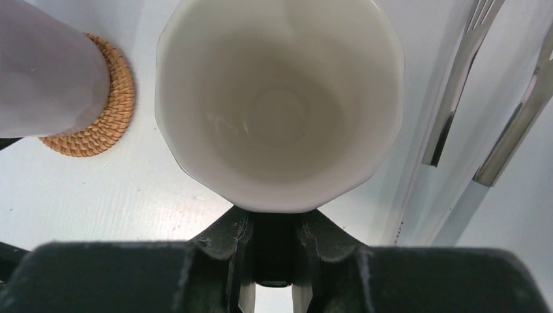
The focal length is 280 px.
Say the depth of the spot at <508, 235>.
=> 204 millimeters
Say the depth of the spot at <324, 153>.
=> 112 millimeters
Say the depth of the spot at <109, 154>.
=> 231 millimeters
Say the depth of the spot at <177, 205>.
=> 228 millimeters
Say the depth of the spot at <287, 270>.
=> 103 millimeters
Say the depth of the spot at <364, 70>.
=> 95 millimeters
Tell me if the spot at <285, 29> is nearer to the camera than 50 millimeters.
=> no
What is the true 3D distance from the spot at <109, 154> to the spot at <287, 270>?
=> 197 millimeters
